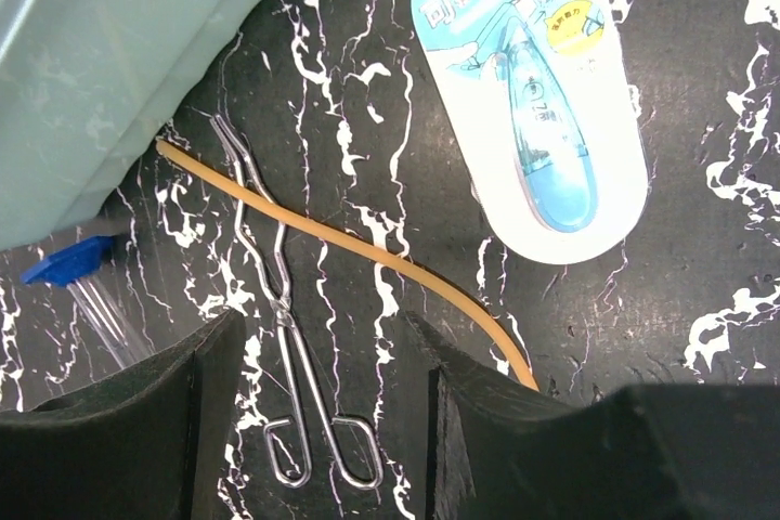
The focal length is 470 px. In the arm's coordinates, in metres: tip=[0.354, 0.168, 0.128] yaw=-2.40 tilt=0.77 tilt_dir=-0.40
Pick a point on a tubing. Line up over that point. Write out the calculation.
Tubing: pixel (368, 252)
Spot straight below the gripper: (399, 262)
Gap right in the image ≈ -0.016 m
Gap up in the image ≈ 0.004 m
Image right, in the arm's axes = (cos(yaw), sin(yaw)) = (cos(-2.40), sin(-2.40)) = (-0.737, -0.675)
Image up, in the arm's axes = (-sin(yaw), cos(yaw)) = (0.675, -0.737)
Move = gap right × image right + gap up × image up = -0.016 × (-0.737, -0.675) + 0.004 × (0.675, -0.737) = (0.014, 0.008) m
New position = tip + move = (0.354, 0.168) + (0.014, 0.008) = (0.368, 0.176) m
Distance to move = √(0.014² + 0.008²) = 0.016 m
Lined up already (within 0.02 m)? 0.016 < 0.02, so yes
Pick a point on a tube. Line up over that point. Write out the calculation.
Tube: pixel (77, 263)
Spot straight below the gripper: (399, 262)
Gap right in the image ≈ -0.199 m
Gap up in the image ≈ -0.008 m
Image right, in the arm's axes = (cos(yaw), sin(yaw)) = (cos(-2.40), sin(-2.40)) = (-0.737, -0.675)
Image up, in the arm's axes = (-sin(yaw), cos(yaw)) = (0.675, -0.737)
Move = gap right × image right + gap up × image up = -0.199 × (-0.737, -0.675) + (-0.008) × (0.675, -0.737) = (0.141, 0.140) m
New position = tip + move = (0.354, 0.168) + (0.141, 0.140) = (0.495, 0.308) m
Distance to move = √(0.141² + 0.140²) = 0.199 m
Lined up already (within 0.02 m)? 0.199 ≥ 0.02, so no
